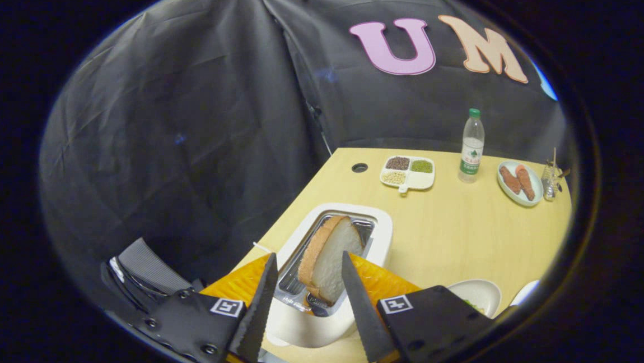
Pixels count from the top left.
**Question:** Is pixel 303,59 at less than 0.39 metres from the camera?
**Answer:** no

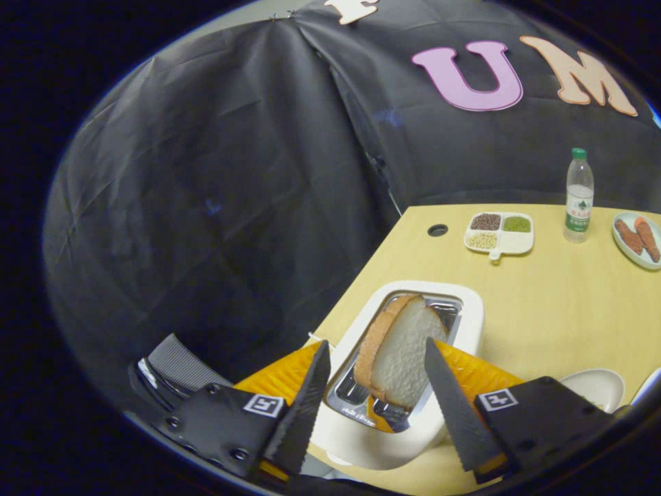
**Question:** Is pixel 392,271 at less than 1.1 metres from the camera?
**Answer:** yes

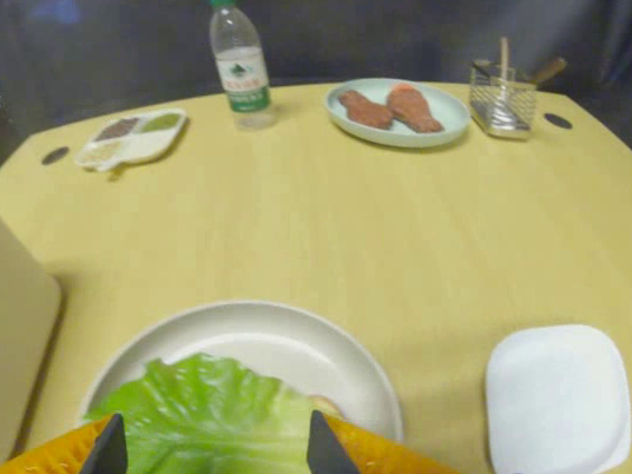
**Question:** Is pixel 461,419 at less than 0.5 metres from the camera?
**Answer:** yes

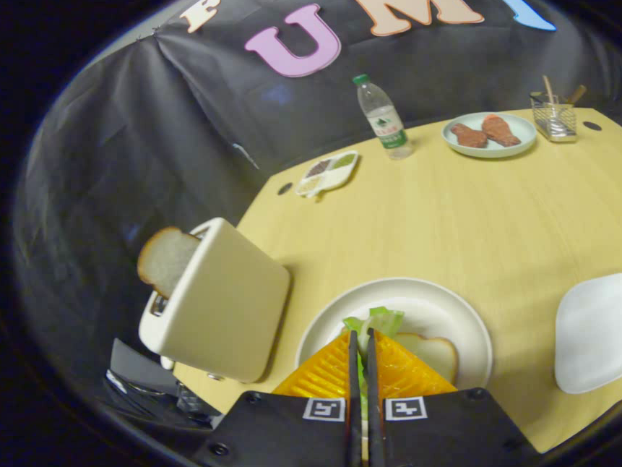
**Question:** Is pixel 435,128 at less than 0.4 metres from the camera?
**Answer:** no

